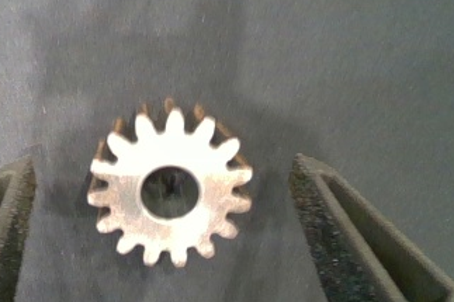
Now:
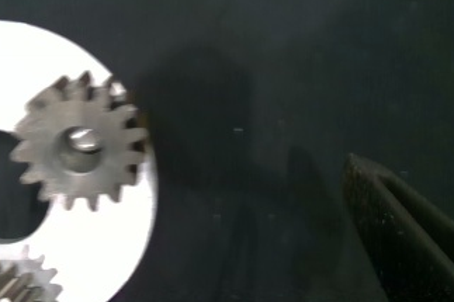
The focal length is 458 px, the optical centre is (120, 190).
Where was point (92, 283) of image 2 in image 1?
out of view
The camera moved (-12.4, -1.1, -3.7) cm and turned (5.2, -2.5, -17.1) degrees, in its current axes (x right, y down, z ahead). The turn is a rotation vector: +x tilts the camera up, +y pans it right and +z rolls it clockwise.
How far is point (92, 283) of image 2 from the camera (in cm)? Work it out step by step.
In image 1: out of view, so can't triangulate
Estimated depth ≈ 19.8 cm
